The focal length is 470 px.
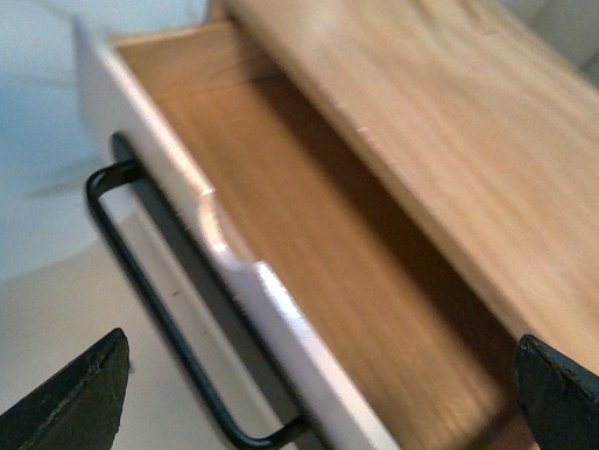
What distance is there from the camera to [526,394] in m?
0.096

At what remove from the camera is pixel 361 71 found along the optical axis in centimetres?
30.6

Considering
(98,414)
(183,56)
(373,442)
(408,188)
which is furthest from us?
(183,56)

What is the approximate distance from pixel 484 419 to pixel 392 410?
0.060 metres

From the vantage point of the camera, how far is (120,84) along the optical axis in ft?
0.802

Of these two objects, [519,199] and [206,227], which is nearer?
[206,227]

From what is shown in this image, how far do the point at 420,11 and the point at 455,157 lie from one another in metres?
0.182

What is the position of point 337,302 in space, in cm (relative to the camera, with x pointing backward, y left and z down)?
(-28.6, -2.3, 4.8)

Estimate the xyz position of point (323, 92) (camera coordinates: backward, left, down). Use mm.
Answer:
(-278, -14, -78)

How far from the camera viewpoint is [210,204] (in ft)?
0.712

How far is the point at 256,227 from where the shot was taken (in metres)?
0.301

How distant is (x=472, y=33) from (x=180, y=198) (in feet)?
1.016

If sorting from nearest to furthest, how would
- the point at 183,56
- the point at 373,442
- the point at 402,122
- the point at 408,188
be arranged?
the point at 373,442, the point at 408,188, the point at 402,122, the point at 183,56

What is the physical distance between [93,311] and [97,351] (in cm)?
31.0

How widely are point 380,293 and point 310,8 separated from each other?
0.207 m

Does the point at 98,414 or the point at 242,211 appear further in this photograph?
the point at 242,211

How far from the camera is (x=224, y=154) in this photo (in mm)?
330

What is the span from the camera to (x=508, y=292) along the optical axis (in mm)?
226

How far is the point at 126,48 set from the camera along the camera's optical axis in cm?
29.3

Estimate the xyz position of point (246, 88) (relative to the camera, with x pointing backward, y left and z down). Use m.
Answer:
(-0.383, 0.044, -0.112)

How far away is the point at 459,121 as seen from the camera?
12.15 inches

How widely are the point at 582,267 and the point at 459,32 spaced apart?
0.233m

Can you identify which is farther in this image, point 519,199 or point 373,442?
point 519,199
